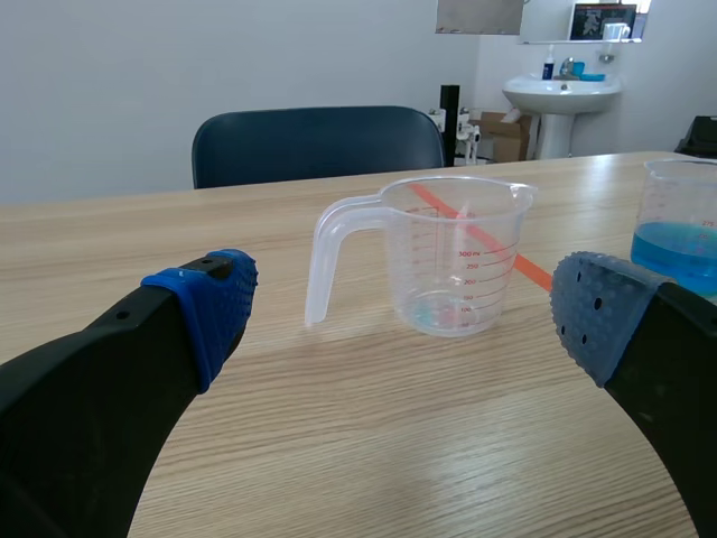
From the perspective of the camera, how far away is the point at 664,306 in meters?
0.091

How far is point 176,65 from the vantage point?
3.819ft

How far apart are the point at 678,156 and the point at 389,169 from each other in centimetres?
50.6

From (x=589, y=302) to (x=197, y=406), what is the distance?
0.649 feet

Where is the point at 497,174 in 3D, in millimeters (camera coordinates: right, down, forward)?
(202, -153, 656)

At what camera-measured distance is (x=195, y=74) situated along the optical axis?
119.9 cm

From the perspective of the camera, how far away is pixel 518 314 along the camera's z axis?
0.312m

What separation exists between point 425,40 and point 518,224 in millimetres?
1839

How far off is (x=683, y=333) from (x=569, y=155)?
2.568 metres

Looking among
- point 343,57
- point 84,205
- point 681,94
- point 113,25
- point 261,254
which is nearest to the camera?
point 261,254

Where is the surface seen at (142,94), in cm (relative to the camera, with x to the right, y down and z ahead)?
(-57.5, -47.8, 114.4)

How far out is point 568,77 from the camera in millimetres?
2359

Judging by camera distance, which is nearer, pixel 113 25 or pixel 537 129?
pixel 113 25

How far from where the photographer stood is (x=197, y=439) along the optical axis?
0.212 m

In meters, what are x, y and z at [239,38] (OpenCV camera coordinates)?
(-0.348, -0.674, 1.235)

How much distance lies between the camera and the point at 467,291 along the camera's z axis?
0.259 meters

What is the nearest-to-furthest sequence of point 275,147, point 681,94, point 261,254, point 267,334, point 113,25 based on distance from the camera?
1. point 267,334
2. point 261,254
3. point 275,147
4. point 113,25
5. point 681,94

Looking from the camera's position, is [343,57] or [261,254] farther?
[343,57]

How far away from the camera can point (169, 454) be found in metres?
0.203

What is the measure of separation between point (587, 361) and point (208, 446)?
0.172 metres

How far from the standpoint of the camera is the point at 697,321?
0.085 meters

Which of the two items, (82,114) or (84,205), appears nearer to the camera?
(84,205)

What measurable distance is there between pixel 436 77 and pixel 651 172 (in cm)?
183.5
